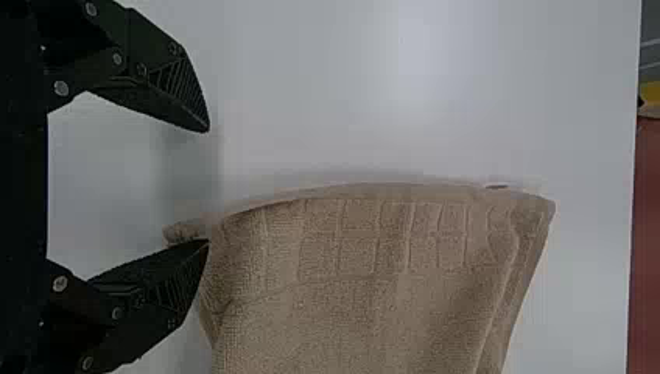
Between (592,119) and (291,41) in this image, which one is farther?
(592,119)

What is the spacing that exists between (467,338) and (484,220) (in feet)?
0.367

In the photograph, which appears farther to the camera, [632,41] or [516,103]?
[632,41]

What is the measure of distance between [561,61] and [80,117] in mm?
437

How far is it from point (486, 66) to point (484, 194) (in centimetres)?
11.8

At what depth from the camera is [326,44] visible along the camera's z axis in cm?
26.9

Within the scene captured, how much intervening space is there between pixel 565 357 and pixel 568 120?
256mm

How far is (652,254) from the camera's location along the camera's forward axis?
207.1 centimetres

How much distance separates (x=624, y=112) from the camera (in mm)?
395

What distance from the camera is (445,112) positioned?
295 mm

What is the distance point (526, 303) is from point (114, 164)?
391 millimetres

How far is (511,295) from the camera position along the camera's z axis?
335mm

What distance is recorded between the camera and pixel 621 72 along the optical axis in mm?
391

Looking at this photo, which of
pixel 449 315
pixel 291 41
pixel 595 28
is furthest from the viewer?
pixel 595 28

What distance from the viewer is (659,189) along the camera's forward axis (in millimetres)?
2081

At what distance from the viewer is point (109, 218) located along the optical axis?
233 mm

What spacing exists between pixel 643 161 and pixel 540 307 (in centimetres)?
234.5

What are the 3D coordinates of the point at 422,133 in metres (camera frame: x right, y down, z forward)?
(0.080, -0.045, 0.292)

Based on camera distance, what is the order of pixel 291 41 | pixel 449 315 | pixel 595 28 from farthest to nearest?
1. pixel 595 28
2. pixel 449 315
3. pixel 291 41

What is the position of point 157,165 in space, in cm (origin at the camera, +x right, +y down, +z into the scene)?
(-12.3, -1.4, 24.0)

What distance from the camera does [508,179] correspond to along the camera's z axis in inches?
12.75

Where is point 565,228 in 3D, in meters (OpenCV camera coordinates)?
(0.253, 0.046, 0.358)

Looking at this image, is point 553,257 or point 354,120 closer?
point 354,120
